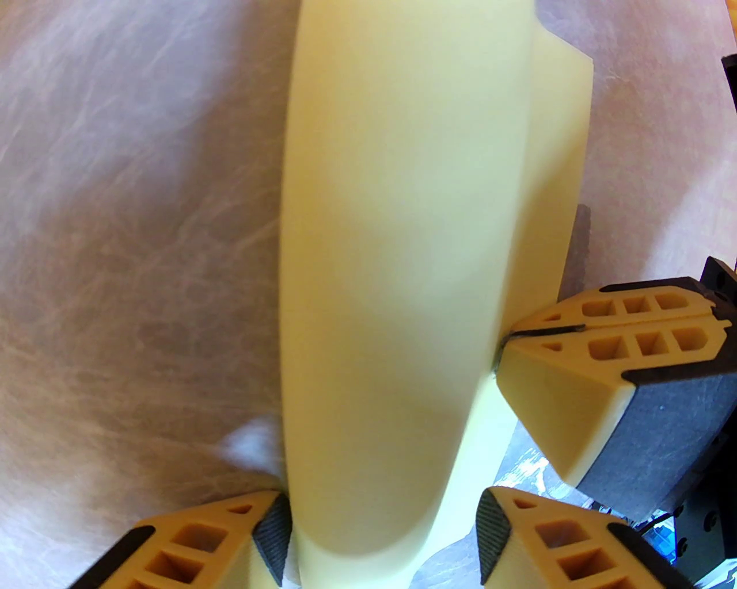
The distance from the camera to point (129,494) is 7 centimetres.
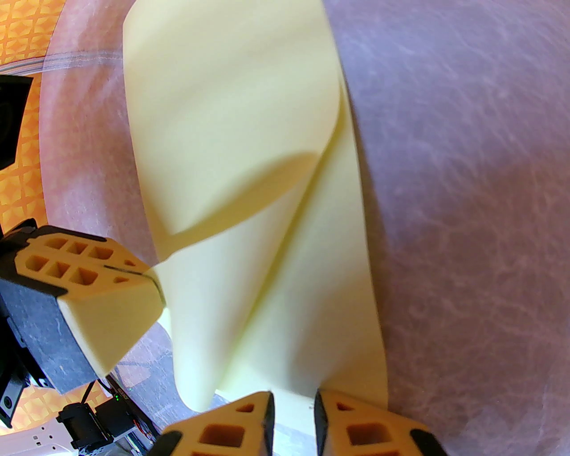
The distance from the camera to point (273,339) is 9 centimetres.
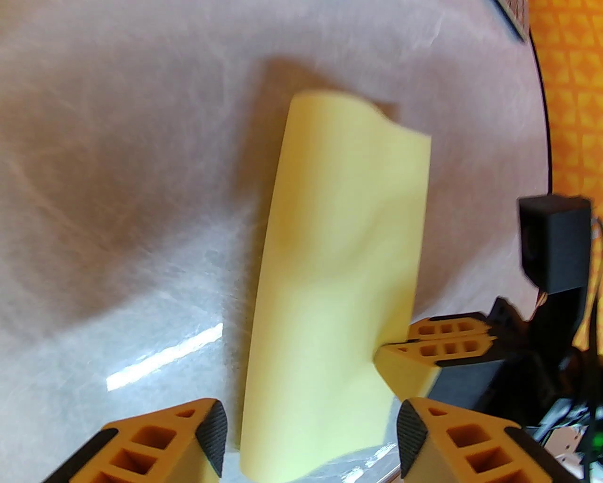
The distance from the camera to point (399,119) is 17 centimetres.
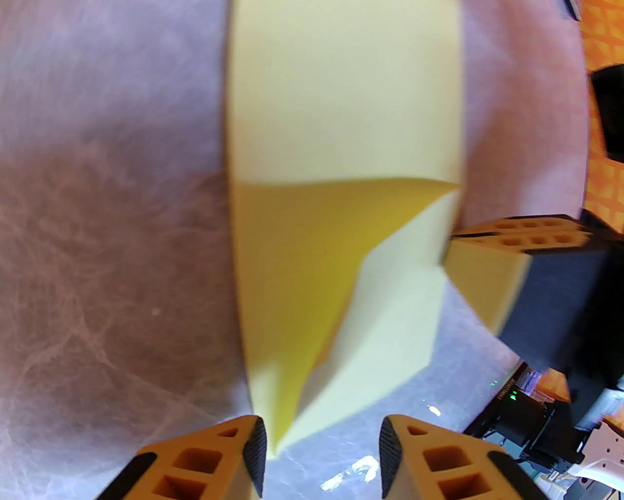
The distance from the camera to point (545,430) is 26 centimetres.
